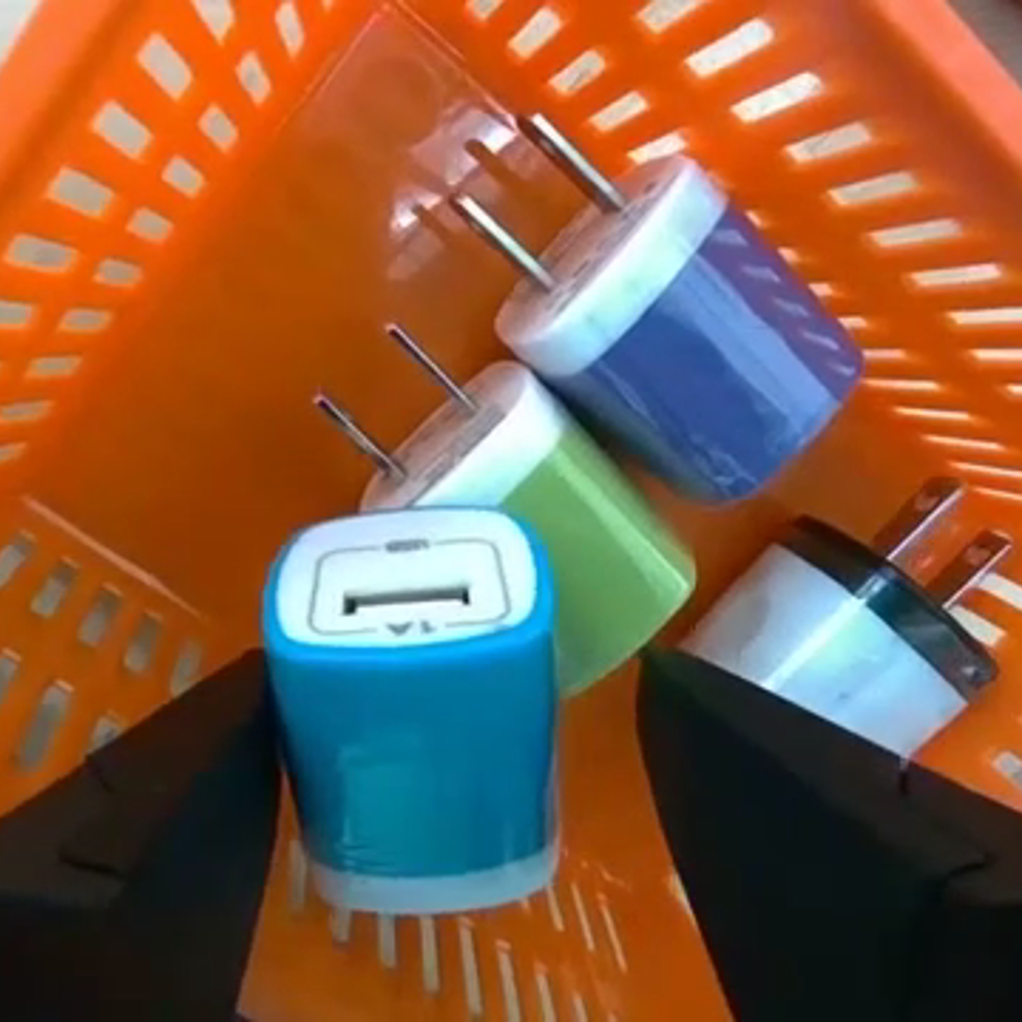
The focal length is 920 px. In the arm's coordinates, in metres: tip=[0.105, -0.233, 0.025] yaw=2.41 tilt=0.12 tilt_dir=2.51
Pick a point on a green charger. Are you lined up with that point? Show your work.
Green charger: at (563, 512)
Where the gripper would land: (470, 680)
Gap right in the image ≈ 0.010 m
Gap up in the image ≈ 0.022 m
Image right, in the arm's axes = (cos(yaw), sin(yaw)) = (cos(2.41), sin(2.41)) = (-0.744, 0.668)
Image up, in the arm's axes = (-sin(yaw), cos(yaw)) = (-0.668, -0.744)
Move = gap right × image right + gap up × image up = 0.010 × (-0.744, 0.668) + 0.022 × (-0.668, -0.744) = (-0.022, -0.010) m
Target = tip + move = (0.105, -0.233) + (-0.022, -0.010) = (0.083, -0.243) m
Distance to move = √((-0.022)² + (-0.010)²) = 0.024 m
Lined up (within 0.02 m)? 0.024 ≥ 0.02, so no
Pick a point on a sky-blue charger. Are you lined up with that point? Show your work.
Sky-blue charger: at (413, 696)
Where the gripper would land: (470, 680)
Gap right in the image ≈ -0.011 m
Gap up in the image ≈ 0.013 m
Image right, in the arm's axes = (cos(yaw), sin(yaw)) = (cos(2.41), sin(2.41)) = (-0.744, 0.668)
Image up, in the arm's axes = (-sin(yaw), cos(yaw)) = (-0.668, -0.744)
Move = gap right × image right + gap up × image up = -0.011 × (-0.744, 0.668) + 0.013 × (-0.668, -0.744) = (-0.001, -0.017) m
Target = tip + move = (0.105, -0.233) + (-0.001, -0.017) = (0.104, -0.250) m
Distance to move = √((-0.001)² + (-0.017)²) = 0.017 m
Lined up (within 0.02 m)? 0.017 < 0.02, so yes
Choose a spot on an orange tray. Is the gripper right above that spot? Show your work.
Orange tray: at (38, 370)
Where the gripper would land: (470, 680)
Gap right in the image ≈ -0.049 m
Gap up in the image ≈ 0.035 m
Image right, in the arm's axes = (cos(yaw), sin(yaw)) = (cos(2.41), sin(2.41)) = (-0.744, 0.668)
Image up, in the arm's axes = (-sin(yaw), cos(yaw)) = (-0.668, -0.744)
Move = gap right × image right + gap up × image up = -0.049 × (-0.744, 0.668) + 0.035 × (-0.668, -0.744) = (0.013, -0.059) m
Target = tip + move = (0.105, -0.233) + (0.013, -0.059) = (0.118, -0.292) m
Distance to move = √(0.013² + (-0.059)²) = 0.060 m
Lined up (within 0.02 m)? 0.060 ≥ 0.02, so no
